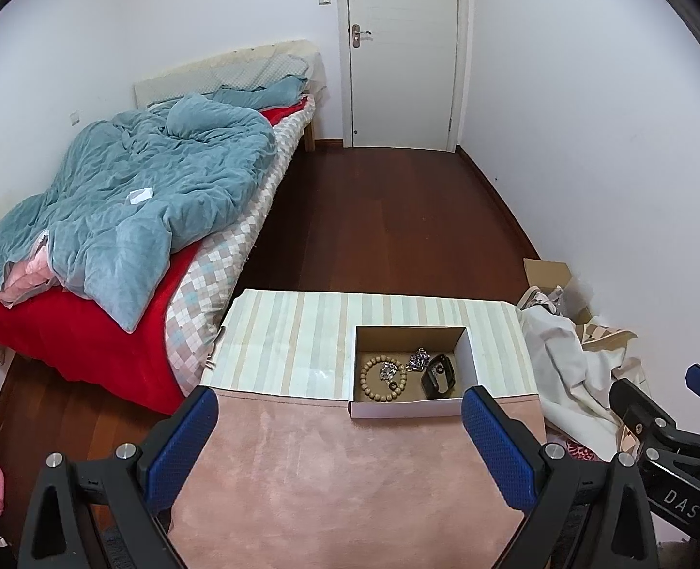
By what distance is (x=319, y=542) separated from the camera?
277mm

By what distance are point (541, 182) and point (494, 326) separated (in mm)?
1069

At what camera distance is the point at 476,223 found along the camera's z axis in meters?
1.541

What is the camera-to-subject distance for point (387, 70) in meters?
1.808

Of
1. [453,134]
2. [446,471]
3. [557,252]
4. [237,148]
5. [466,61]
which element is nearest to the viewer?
[446,471]

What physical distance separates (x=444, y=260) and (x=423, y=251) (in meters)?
0.109

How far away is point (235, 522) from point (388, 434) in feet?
0.851

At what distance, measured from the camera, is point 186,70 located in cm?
162.6

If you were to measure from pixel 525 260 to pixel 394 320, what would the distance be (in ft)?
2.456

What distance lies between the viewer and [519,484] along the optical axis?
2.39 inches

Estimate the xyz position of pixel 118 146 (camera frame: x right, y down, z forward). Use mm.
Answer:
(-1293, -810, 1170)

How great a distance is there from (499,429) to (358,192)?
176.6 cm

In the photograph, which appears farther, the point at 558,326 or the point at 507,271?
the point at 507,271

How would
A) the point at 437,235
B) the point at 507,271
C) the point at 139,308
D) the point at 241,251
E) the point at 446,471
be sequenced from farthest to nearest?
the point at 437,235, the point at 507,271, the point at 241,251, the point at 139,308, the point at 446,471

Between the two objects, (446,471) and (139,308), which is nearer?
(446,471)

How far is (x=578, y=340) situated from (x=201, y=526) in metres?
0.976

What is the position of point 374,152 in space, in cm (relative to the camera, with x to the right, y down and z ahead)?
(20.2, -106.4, 222.2)

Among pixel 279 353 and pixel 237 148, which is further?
pixel 237 148

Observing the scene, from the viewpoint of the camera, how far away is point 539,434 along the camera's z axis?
0.367 meters

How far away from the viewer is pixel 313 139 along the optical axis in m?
2.183

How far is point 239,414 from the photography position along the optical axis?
0.406 meters

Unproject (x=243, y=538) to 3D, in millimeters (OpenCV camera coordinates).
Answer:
(-140, 341, 271)

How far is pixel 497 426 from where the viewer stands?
8.0 centimetres
